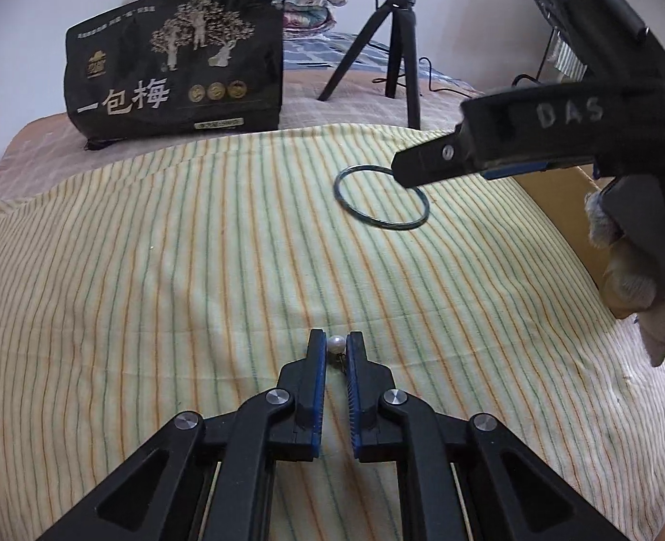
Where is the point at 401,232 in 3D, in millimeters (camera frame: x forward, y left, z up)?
(177, -43, 23)

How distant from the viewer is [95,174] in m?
0.17

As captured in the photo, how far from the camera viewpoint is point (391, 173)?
0.22m

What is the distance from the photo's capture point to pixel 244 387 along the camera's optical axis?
0.11 meters

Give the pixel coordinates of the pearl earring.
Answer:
(336, 343)

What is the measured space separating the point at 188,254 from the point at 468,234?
6.94 inches

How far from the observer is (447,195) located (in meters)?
0.21

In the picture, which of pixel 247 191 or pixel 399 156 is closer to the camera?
pixel 399 156

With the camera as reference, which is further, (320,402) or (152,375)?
(152,375)

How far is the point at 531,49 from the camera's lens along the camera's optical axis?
1.30m

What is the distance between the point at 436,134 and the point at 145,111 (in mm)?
311

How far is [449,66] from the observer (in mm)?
1437

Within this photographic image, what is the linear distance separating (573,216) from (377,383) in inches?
9.19

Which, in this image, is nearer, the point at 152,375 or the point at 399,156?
the point at 152,375

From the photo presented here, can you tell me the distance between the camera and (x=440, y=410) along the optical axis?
0.11 meters

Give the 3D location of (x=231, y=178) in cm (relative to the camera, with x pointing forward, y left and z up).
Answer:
(18.9, 7.0, 6.3)

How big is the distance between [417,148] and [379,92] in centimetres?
34.2

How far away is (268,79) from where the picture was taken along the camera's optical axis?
0.685 ft
